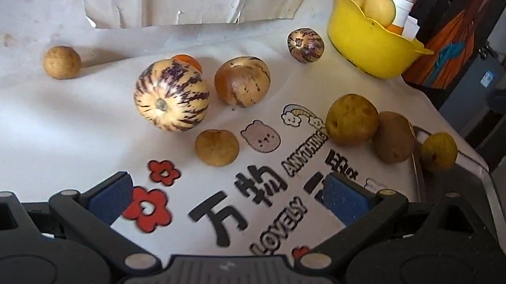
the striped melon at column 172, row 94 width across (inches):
2.0
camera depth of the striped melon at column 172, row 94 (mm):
188
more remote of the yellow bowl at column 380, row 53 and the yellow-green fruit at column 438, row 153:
yellow bowl
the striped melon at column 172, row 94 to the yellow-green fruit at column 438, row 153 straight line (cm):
31.9
